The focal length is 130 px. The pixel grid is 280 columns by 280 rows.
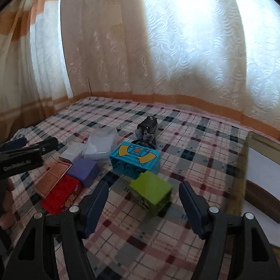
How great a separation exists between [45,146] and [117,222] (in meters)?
0.132

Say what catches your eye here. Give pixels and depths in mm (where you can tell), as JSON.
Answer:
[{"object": "gold tray", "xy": [270, 146]}, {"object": "clear box", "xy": [102, 142]}, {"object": "copper tin", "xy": [53, 177], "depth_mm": 168}, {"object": "blue brick", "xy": [136, 160], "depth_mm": 171}, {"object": "purple block", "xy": [83, 170], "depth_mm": 177}, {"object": "green brick", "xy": [152, 189], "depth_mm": 132}]

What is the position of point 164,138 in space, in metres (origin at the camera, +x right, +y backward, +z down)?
(0.049, -0.263, -0.003)

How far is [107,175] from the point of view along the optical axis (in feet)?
0.626

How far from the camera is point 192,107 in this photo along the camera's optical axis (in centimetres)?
37.5

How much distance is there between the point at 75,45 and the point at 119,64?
0.250 m

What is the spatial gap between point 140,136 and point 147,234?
142 mm

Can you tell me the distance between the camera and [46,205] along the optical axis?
12.6 cm

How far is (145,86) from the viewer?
15.79 inches

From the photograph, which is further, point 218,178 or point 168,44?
point 168,44

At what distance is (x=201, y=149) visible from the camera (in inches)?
8.94

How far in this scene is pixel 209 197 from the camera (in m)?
0.145

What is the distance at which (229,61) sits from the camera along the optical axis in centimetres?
22.0

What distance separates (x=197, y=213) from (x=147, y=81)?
39.3 centimetres

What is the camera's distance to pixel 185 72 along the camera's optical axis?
33.6cm

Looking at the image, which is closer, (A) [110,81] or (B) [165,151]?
(B) [165,151]

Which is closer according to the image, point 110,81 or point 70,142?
point 70,142

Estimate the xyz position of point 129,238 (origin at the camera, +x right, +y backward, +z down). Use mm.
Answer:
(-12, -114, 105)
